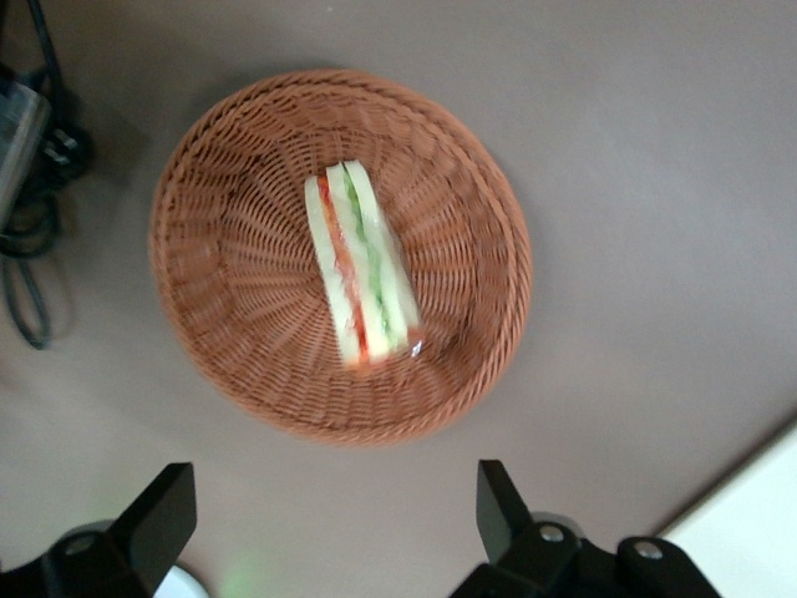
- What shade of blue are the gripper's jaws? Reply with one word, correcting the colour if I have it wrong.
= Black
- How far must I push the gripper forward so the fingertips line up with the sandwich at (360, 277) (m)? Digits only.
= 0.140
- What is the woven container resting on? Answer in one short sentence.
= It is resting on a plain grey surface.
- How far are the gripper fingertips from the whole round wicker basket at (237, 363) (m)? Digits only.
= 0.280
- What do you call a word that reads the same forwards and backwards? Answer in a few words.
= A palindrome
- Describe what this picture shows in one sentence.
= A wrapped sandwich lies in a round brown woven basket on a grey surface, with black gripper jaws at the bottom and dark cables at the left.
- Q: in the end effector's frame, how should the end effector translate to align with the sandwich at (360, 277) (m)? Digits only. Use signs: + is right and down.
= (-0.012, -0.047)
